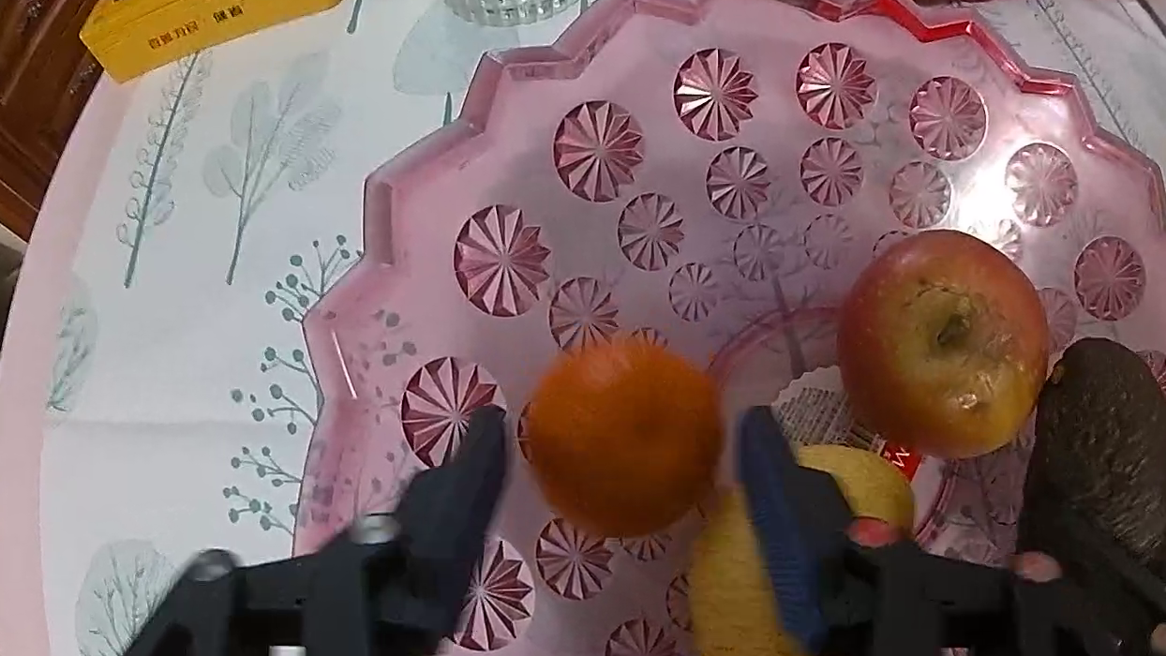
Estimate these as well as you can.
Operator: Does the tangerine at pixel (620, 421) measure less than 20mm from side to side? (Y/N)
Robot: N.
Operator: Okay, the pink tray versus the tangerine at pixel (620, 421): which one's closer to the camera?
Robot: The tangerine.
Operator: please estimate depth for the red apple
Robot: 128mm.
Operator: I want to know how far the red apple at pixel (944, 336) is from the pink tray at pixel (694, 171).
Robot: 91mm.
